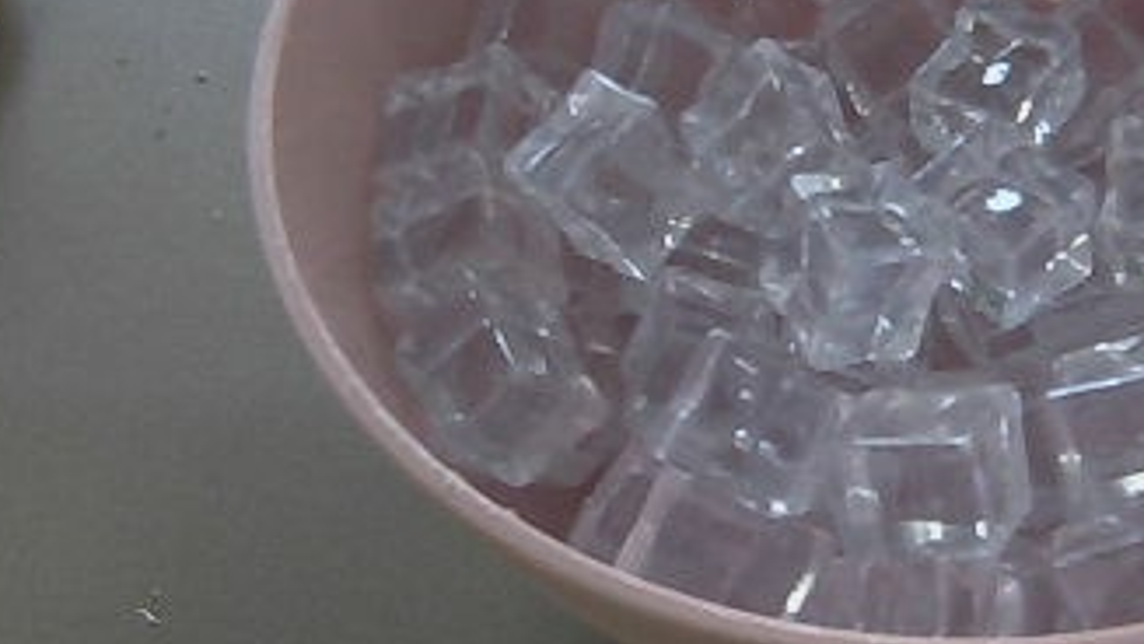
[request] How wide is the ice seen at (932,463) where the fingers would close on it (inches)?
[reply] 1.0
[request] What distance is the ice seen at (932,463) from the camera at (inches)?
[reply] 8.9
